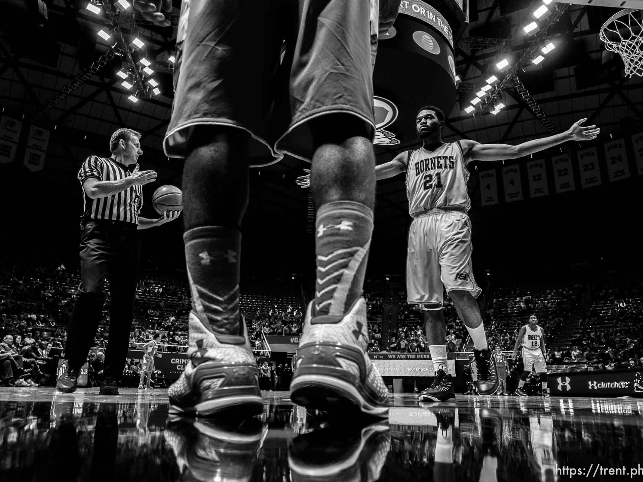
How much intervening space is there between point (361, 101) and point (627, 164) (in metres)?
14.8

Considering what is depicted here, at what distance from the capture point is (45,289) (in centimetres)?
1545

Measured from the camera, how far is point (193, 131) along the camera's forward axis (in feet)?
3.21

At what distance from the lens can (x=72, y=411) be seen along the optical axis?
96cm

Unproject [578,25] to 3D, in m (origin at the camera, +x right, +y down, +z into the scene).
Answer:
(5.74, -4.83, 11.00)

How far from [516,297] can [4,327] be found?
55.3 feet

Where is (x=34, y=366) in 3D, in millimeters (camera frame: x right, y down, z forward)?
(-4912, 2158, 8166)

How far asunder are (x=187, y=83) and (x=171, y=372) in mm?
9154

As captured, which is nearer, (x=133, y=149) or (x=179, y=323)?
(x=133, y=149)

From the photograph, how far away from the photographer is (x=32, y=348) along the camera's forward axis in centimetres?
859

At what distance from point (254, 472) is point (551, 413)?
3.47ft

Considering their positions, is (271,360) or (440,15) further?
(271,360)

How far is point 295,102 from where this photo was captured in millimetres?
975

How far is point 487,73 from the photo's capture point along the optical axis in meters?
11.0

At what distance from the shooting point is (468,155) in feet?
10.8

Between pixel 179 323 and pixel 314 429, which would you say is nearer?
pixel 314 429

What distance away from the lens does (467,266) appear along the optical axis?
305 centimetres

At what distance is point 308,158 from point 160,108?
13830 mm

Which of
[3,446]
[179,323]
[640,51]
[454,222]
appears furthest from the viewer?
[179,323]

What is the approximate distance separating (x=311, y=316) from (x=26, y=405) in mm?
722

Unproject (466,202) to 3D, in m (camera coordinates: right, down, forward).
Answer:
(0.95, -0.25, 3.22)

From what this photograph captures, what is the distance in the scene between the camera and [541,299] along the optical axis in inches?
715

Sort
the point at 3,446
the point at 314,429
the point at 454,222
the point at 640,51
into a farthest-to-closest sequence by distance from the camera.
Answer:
the point at 640,51, the point at 454,222, the point at 314,429, the point at 3,446
